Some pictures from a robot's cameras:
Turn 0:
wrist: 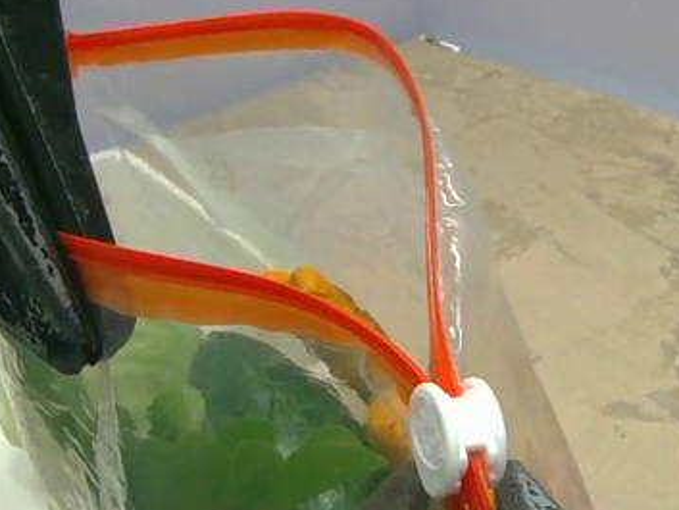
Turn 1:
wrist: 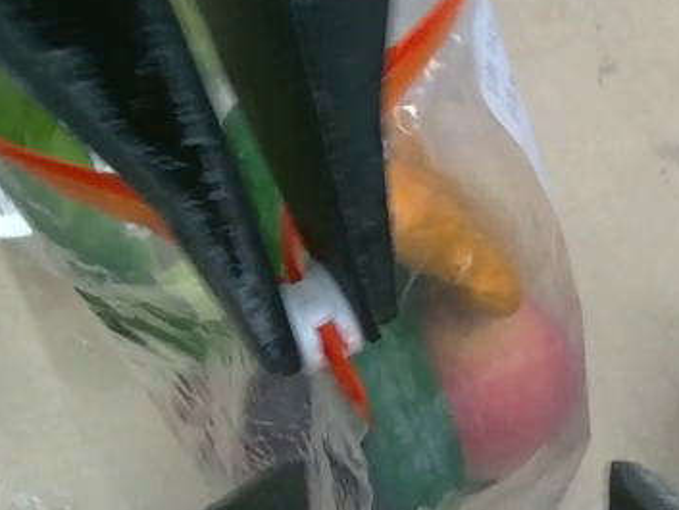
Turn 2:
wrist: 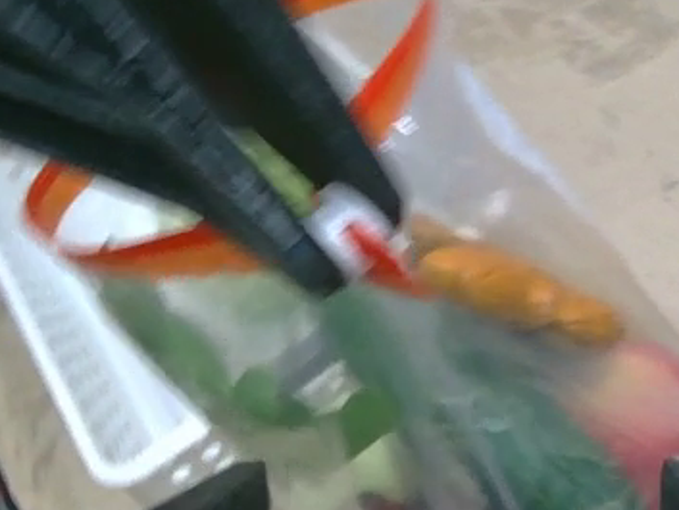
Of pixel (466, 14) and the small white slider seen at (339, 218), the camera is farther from pixel (466, 14).
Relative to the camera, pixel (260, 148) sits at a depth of 13.5 centimetres.
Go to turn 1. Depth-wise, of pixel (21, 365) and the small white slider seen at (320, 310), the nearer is the small white slider seen at (320, 310).
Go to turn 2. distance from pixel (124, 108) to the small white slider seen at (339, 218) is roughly 3.5 centimetres
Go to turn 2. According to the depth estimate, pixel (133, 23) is 11.3 centimetres from the camera.
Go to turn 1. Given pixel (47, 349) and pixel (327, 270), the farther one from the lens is pixel (47, 349).
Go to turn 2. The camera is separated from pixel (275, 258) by 13.3 centimetres.
